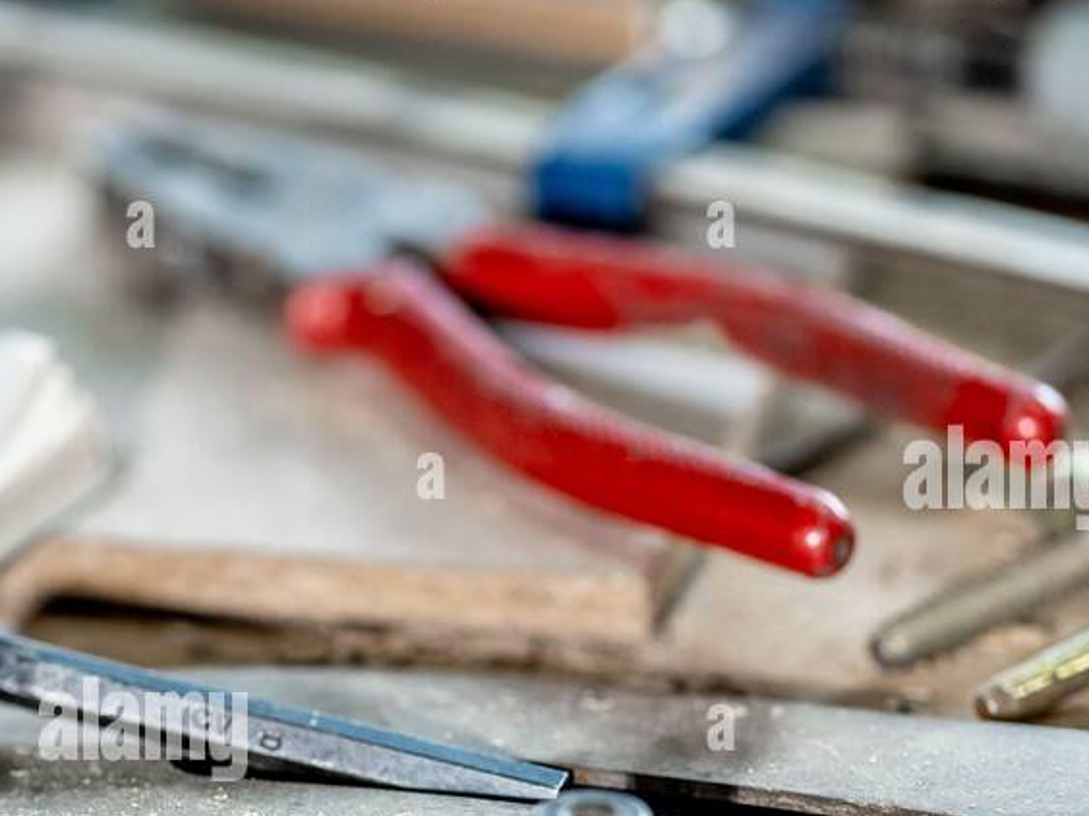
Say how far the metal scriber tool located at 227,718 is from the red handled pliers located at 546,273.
6.0 inches

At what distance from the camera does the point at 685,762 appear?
26.2 inches

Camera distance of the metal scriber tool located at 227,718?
26.3 inches

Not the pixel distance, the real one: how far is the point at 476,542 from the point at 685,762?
3.4 inches

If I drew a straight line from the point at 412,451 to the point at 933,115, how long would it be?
6.6 inches

